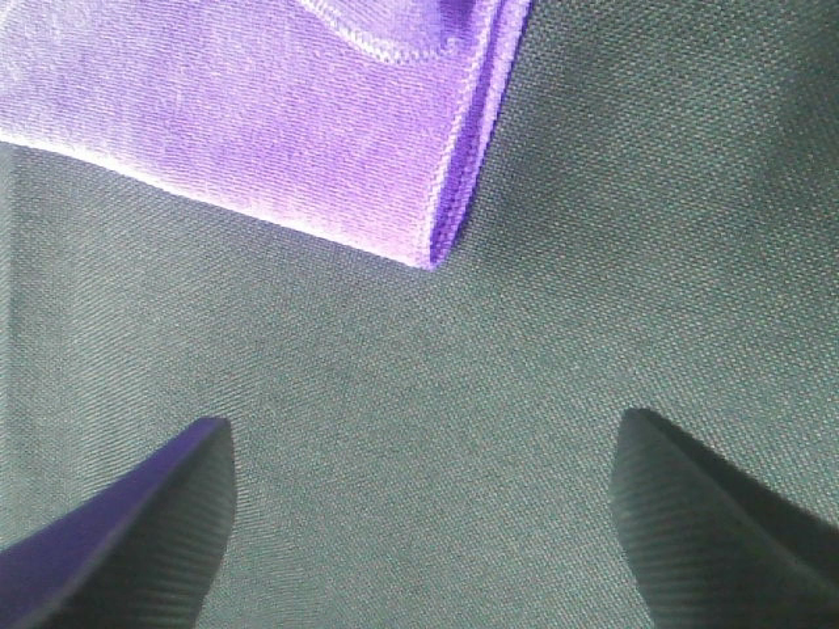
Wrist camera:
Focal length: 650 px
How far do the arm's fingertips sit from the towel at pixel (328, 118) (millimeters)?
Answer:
146 mm
